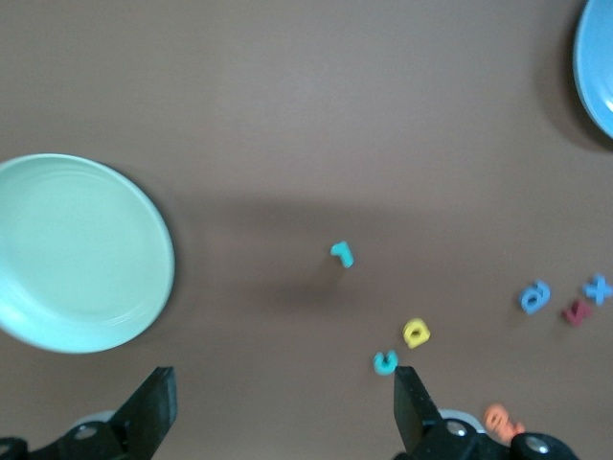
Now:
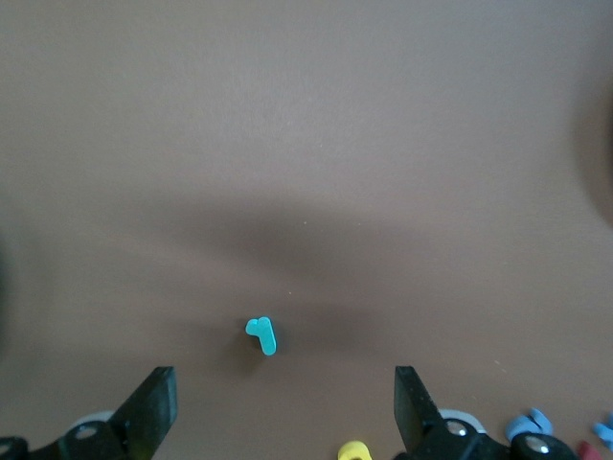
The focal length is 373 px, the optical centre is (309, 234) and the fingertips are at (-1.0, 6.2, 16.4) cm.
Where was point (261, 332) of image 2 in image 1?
[341, 252]
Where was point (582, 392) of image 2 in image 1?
[570, 262]
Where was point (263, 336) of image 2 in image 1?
[343, 255]
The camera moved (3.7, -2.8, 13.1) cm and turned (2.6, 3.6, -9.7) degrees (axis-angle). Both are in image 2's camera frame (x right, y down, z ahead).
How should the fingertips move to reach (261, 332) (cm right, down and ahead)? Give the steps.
In image 1: (341, 252)
Lens distortion: small
Without the rotation = (341, 252) rotated by (-2.6, -3.6, 9.7) degrees = (313, 272)
Disparity in y = 272 - 332 = -60 px
Pixels from centre = 272 - 234 = 38 px
Depth = (focal length · move down - pixels from centre · move ahead) / disparity = (373 · (-2.8) - 38 · 13.1) / (-60) = (-1044.4 - 497.8) / (-60) = -1542.2 / (-60) = 25.7 cm
Right of the camera = (x - centre x) · depth / focal length = (261 - 309) · 25.7 / 373 = -3.3 cm
Down from the camera = (y - centre y) · depth / focal length = (332 - 234) · 25.7 / 373 = 6.8 cm
From the fingertips = (right, down, depth) - fingertips = (-3.3, 6.8, 25.7) - (-1.0, 6.2, 16.4) = (-2.3, 0.6, 9.3) cm
Would the fingertips close on that exact spot? no
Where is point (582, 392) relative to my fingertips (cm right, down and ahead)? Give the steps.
In image 1: (570, 262)
Lens distortion: small
Without the rotation = (570, 262) rotated by (-2.6, -3.6, 9.7) degrees = (529, 318)
Disparity in y = 318 - 392 = -74 px
Pixels from centre = 318 - 234 = 84 px
Depth = (focal length · move down - pixels from centre · move ahead) / disparity = (373 · (-2.8) - 84 · 13.1) / (-74) = (-1044.4 - 1100.4) / (-74) = -2144.8 / (-74) = 29.0 cm
Right of the camera ≈ 21.6 cm
Down from the camera ≈ 12.4 cm
From the fingertips = (right, down, depth) - fingertips = (21.6, 12.4, 29.0) - (-1.0, 6.2, 16.4) = (22.6, 6.2, 12.6) cm
Would the fingertips close on that exact spot? no
